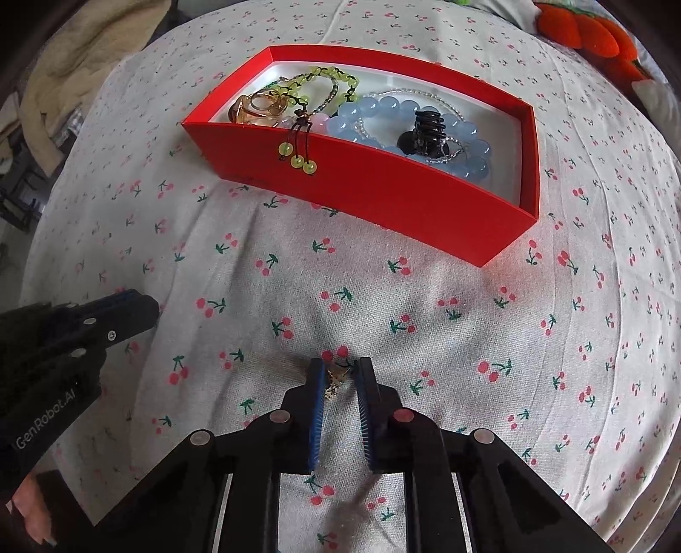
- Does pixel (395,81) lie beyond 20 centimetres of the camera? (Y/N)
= N.
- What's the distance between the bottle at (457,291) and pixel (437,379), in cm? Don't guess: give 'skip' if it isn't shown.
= skip
